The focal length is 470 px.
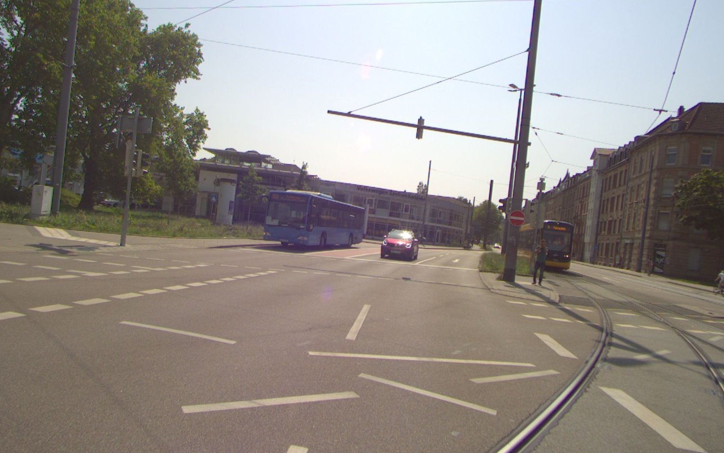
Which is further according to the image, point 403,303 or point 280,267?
point 280,267

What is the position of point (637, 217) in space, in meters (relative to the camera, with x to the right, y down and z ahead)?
(34.02, -1.06, 60.87)

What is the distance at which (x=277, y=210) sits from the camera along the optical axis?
25.3 meters

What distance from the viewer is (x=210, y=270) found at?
38.2 ft

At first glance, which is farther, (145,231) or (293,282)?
(145,231)

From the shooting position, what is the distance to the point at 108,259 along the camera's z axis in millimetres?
11225

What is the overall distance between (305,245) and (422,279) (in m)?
13.5

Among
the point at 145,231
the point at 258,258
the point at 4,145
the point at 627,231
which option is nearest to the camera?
the point at 258,258

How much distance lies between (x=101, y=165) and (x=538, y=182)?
36.1 m

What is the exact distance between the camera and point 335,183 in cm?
6728

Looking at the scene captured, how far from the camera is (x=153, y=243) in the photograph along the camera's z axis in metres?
17.1

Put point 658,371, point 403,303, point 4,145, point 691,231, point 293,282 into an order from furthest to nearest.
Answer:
1. point 691,231
2. point 4,145
3. point 293,282
4. point 403,303
5. point 658,371

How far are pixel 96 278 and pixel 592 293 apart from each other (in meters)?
17.7

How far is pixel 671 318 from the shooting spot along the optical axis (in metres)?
14.0

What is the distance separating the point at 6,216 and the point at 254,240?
12.1m

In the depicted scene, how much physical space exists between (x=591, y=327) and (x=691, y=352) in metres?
1.70

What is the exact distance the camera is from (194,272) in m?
10.7

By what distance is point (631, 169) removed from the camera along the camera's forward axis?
2582 inches

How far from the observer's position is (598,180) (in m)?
80.0

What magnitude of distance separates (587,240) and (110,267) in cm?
8395

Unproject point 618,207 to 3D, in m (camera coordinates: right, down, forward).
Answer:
(36.04, -2.56, 68.90)

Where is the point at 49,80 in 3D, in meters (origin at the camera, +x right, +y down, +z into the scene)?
(-18.15, -8.16, 25.92)

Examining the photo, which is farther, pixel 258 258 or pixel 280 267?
pixel 258 258
